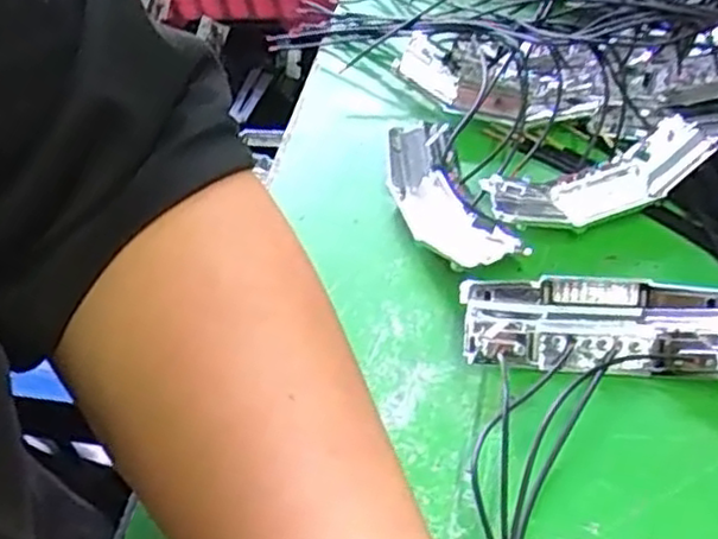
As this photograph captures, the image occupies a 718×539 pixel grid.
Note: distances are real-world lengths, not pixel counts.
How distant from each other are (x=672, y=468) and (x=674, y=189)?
13.0cm

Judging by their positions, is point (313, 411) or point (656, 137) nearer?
point (313, 411)

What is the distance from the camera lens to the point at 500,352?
0.983ft

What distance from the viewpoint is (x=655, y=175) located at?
35.3cm

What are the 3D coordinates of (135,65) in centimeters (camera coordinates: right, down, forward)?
(-6.0, -5.4, 21.9)

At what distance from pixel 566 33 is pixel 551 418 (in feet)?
0.631

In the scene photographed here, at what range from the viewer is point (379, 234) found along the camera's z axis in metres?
0.371

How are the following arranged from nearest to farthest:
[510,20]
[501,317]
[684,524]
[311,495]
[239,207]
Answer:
1. [311,495]
2. [239,207]
3. [684,524]
4. [501,317]
5. [510,20]

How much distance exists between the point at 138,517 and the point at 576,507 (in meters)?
0.151

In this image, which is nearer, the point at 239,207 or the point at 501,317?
the point at 239,207

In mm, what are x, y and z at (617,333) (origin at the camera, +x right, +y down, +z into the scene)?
(97, 24, 304)

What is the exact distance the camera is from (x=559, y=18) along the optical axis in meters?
0.379

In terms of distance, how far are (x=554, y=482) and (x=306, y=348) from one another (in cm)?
11.8

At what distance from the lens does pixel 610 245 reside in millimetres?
346

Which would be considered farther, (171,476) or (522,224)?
(522,224)

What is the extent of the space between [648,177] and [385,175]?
0.118m

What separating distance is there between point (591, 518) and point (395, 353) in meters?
0.097

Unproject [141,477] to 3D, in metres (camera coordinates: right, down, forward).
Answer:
(-0.056, 0.053, 0.208)

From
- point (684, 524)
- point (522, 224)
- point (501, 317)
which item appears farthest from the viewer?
point (522, 224)

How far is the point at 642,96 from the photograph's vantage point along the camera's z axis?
37.7cm

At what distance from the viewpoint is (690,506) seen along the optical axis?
0.262 m

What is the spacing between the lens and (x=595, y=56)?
38.3 centimetres

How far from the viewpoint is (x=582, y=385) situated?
0.972 feet
